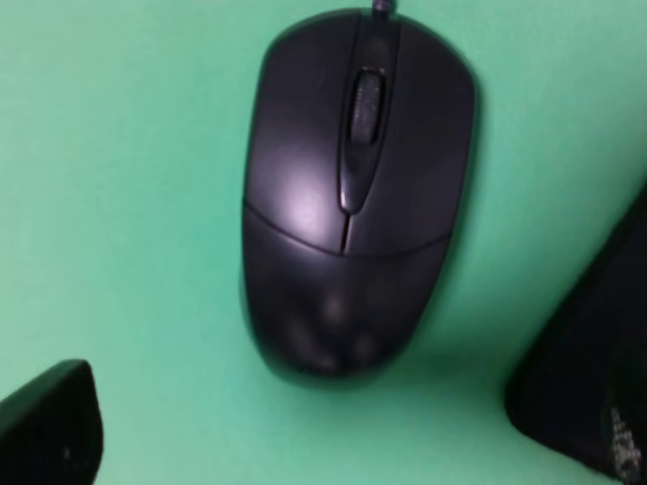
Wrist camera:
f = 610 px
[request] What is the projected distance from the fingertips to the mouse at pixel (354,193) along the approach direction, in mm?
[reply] 41 mm
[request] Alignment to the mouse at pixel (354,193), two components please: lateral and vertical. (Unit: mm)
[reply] right: 3 mm, then up: 29 mm
